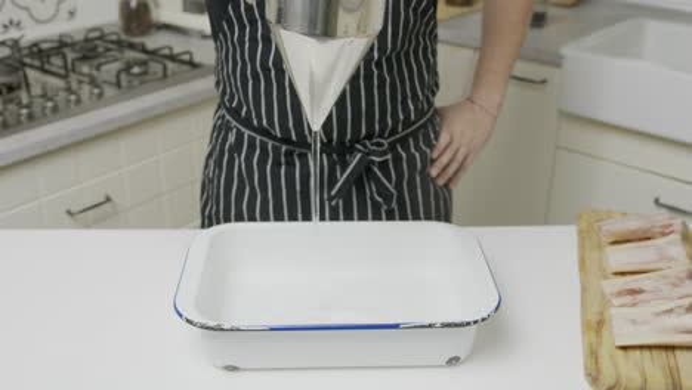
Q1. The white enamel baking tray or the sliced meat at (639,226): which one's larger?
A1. the white enamel baking tray

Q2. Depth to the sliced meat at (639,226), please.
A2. 1.45 metres

